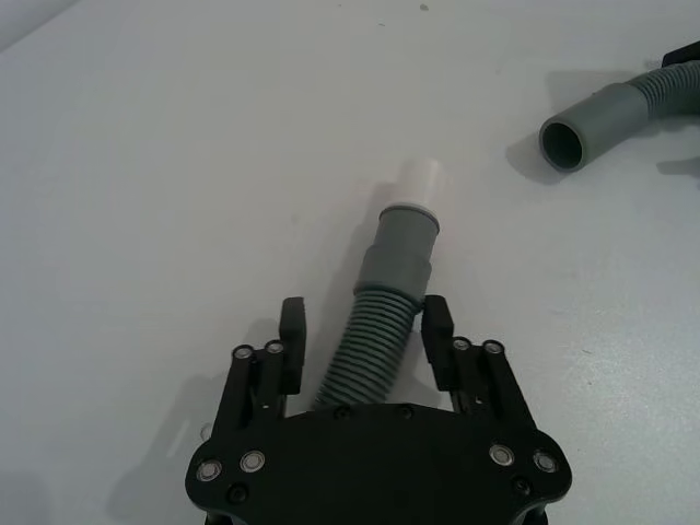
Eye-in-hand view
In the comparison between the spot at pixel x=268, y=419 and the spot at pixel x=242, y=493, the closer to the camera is the spot at pixel x=242, y=493.
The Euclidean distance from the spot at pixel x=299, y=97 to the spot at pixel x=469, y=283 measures 133 mm.
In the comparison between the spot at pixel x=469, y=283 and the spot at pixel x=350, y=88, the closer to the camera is the spot at pixel x=469, y=283.
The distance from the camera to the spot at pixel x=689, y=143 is 242 mm.
